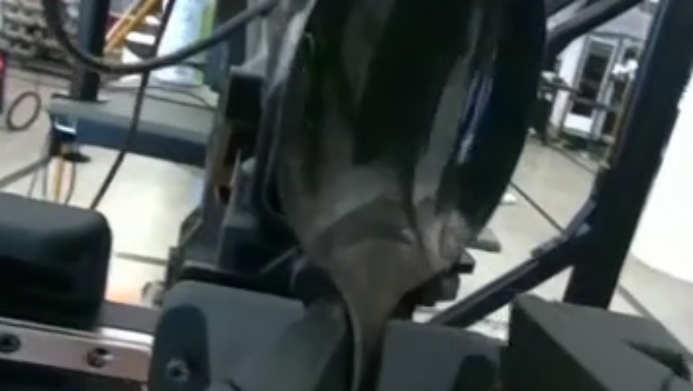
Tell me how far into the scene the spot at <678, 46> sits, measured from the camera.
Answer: About 51.8 cm
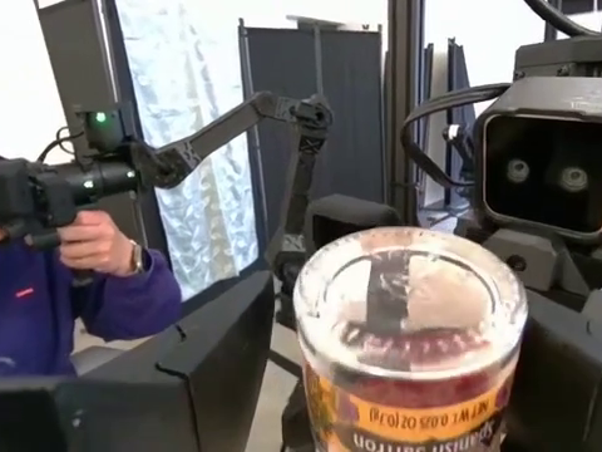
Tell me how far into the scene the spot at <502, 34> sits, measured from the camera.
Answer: About 351.9 cm
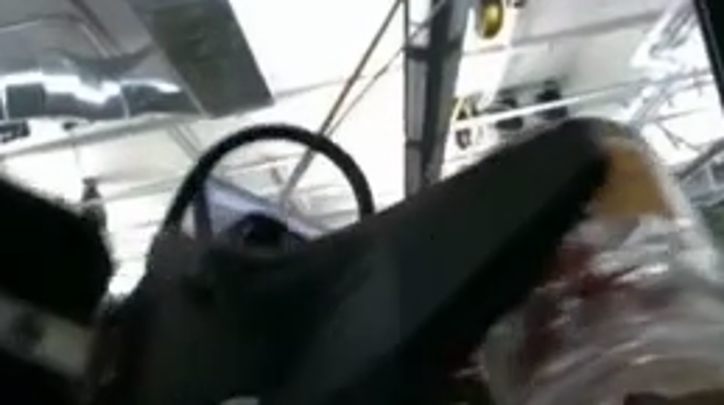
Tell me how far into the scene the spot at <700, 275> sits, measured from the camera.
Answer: About 12.6 cm
